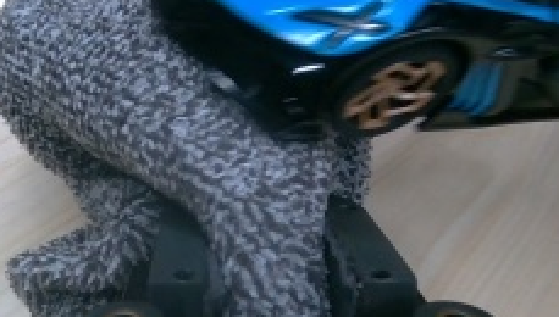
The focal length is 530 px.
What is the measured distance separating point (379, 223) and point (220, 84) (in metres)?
0.115

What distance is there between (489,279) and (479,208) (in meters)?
0.027

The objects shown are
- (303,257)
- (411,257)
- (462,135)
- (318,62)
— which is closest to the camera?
(303,257)

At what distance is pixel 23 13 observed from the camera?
0.096 m

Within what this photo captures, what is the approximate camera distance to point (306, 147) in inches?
3.24

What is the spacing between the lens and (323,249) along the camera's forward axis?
76 millimetres

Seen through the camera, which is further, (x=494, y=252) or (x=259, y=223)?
(x=494, y=252)

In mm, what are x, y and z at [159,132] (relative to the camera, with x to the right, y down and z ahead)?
(-18, -4, 79)

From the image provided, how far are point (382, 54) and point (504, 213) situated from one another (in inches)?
4.90

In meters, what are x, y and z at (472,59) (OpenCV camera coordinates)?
(0.035, -0.018, 0.104)

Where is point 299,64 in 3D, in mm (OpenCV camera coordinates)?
(3, -16, 94)

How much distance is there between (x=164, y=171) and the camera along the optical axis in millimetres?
79

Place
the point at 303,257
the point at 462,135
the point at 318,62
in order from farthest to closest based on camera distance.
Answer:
the point at 462,135
the point at 318,62
the point at 303,257

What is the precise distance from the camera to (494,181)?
0.204 m

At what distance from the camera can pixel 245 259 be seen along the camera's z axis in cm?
7.0

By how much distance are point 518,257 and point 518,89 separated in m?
0.096

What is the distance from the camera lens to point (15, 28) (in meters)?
0.094

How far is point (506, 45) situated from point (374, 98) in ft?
0.081

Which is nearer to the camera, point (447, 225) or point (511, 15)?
point (511, 15)

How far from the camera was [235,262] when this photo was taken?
0.229 feet

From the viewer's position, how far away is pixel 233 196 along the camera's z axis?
7.4 cm

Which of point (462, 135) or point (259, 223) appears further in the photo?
point (462, 135)
